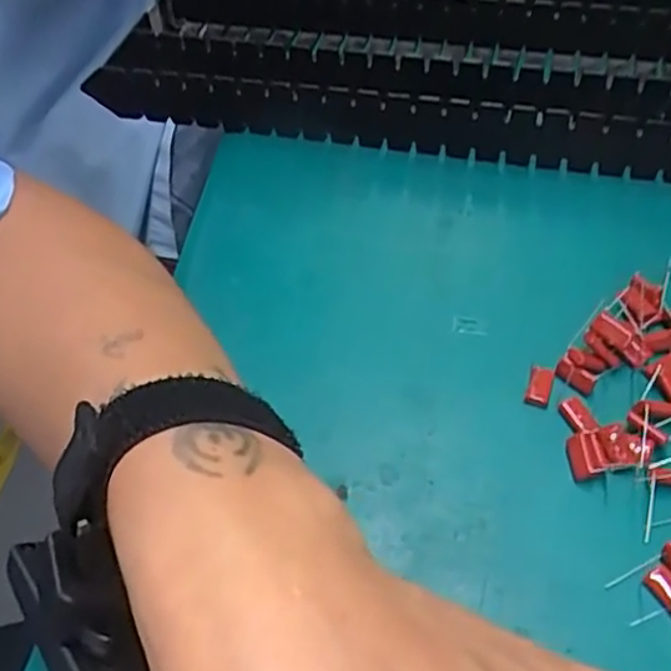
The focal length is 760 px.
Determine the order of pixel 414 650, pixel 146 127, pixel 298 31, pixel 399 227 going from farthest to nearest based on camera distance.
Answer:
1. pixel 146 127
2. pixel 298 31
3. pixel 399 227
4. pixel 414 650

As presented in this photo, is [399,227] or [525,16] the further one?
[525,16]

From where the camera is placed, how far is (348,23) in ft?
1.430

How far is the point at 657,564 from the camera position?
251 mm

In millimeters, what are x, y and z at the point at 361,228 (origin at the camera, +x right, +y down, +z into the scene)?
(12, -50, 357)

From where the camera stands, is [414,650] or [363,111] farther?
[363,111]

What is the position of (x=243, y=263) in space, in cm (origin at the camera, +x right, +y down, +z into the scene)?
(-4.3, -3.4, 35.5)

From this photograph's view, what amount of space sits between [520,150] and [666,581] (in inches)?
8.37

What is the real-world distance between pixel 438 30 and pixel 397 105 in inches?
3.58

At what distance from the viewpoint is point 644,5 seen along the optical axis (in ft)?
1.308

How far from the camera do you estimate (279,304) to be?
0.346m

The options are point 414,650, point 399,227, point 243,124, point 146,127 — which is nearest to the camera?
point 414,650

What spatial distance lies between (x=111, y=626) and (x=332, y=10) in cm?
35.2

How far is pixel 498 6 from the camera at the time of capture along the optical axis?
1.364 ft

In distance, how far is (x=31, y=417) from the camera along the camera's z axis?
260 mm

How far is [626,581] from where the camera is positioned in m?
0.250

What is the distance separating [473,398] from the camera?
303mm

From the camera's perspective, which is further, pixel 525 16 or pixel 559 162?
pixel 525 16

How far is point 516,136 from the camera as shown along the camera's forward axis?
0.368 metres

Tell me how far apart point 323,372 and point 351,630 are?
174 mm

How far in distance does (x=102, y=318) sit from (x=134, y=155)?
1.388ft

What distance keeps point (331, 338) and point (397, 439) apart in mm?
57

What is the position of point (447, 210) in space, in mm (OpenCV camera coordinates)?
(54, -60, 363)
